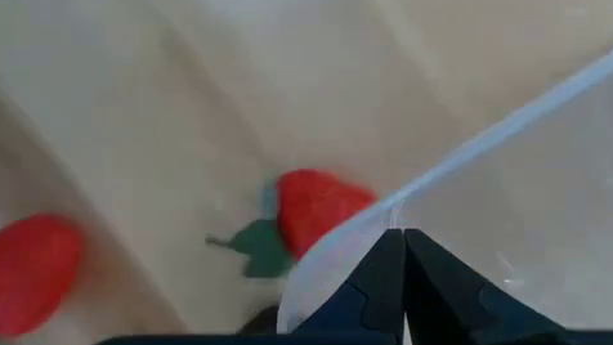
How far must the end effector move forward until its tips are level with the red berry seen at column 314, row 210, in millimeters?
About 34 millimeters
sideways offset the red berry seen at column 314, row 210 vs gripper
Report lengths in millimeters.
28 millimeters left
